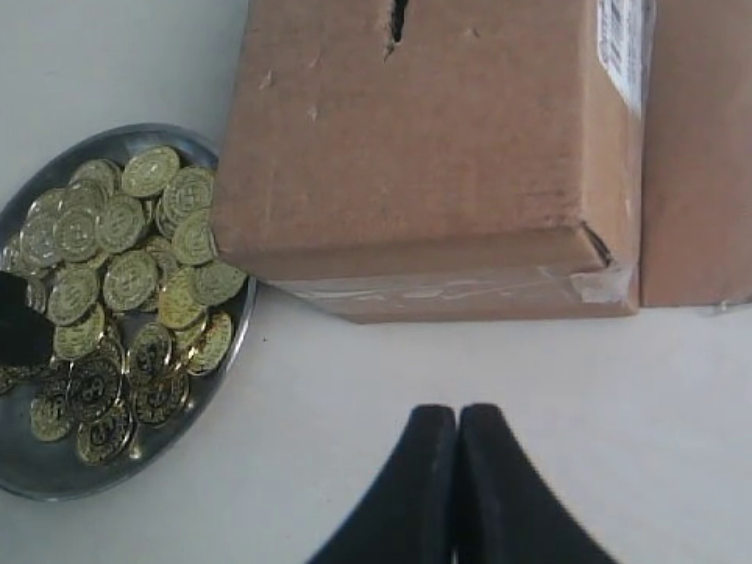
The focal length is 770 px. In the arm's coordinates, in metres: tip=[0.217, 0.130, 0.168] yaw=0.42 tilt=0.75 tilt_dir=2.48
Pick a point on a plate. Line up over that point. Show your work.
Plate: pixel (27, 466)
Where the gripper would land: (648, 473)
Offset right in the image ≈ -0.310 m
Offset up in the image ≈ -0.001 m
Image right, in the arm's axes = (cos(yaw), sin(yaw)) = (cos(0.42), sin(0.42)) = (0.913, 0.408)
Image up, in the arm's axes = (-sin(yaw), cos(yaw)) = (-0.408, 0.913)
Move = offset right * image right + offset up * image up = -0.310 * (0.913, 0.408) + (-0.001) * (-0.408, 0.913) = (-0.283, -0.127) m
Target = tip + move = (0.217, 0.130) + (-0.283, -0.127) = (-0.066, 0.003) m
Distance to move = sqrt((-0.283)^2 + (-0.127)^2) = 0.310 m
Lined up to begin with (within 0.02 m)? 0.310 >= 0.02, so no
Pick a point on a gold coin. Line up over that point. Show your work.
Gold coin: pixel (155, 165)
Where the gripper would land: (648, 473)
Offset right in the image ≈ -0.259 m
Offset up in the image ≈ 0.161 m
Image right, in the arm's axes = (cos(yaw), sin(yaw)) = (cos(0.42), sin(0.42)) = (0.913, 0.408)
Image up, in the arm's axes = (-sin(yaw), cos(yaw)) = (-0.408, 0.913)
Move = offset right * image right + offset up * image up = -0.259 * (0.913, 0.408) + 0.161 * (-0.408, 0.913) = (-0.302, 0.041) m
Target = tip + move = (0.217, 0.130) + (-0.302, 0.041) = (-0.085, 0.171) m
Distance to move = sqrt((-0.302)^2 + 0.041^2) = 0.305 m
Lined up to begin with (within 0.02 m)? 0.305 >= 0.02, so no
